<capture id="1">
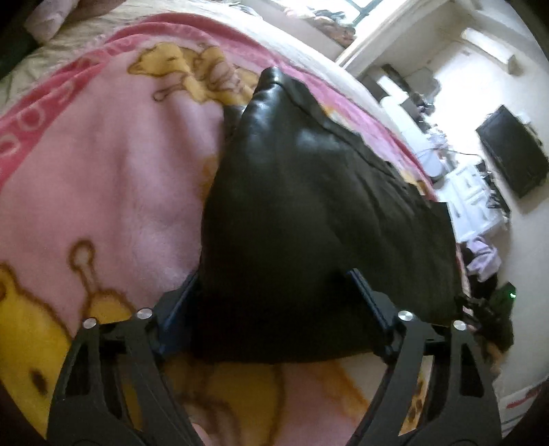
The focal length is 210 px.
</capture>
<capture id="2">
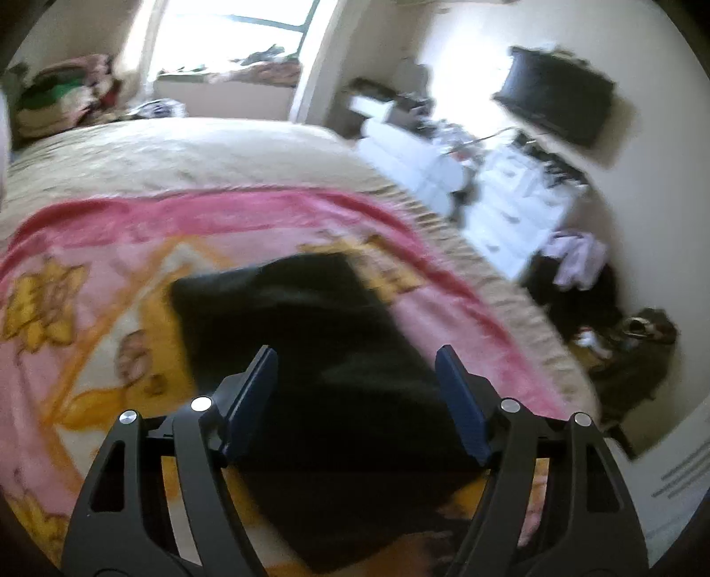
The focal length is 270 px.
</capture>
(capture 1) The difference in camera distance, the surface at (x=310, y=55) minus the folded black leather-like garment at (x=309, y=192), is 67.5 centimetres.
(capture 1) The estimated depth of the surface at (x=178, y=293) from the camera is 8.2 centimetres.
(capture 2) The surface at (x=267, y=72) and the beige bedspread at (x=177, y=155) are 197.5 centimetres apart.
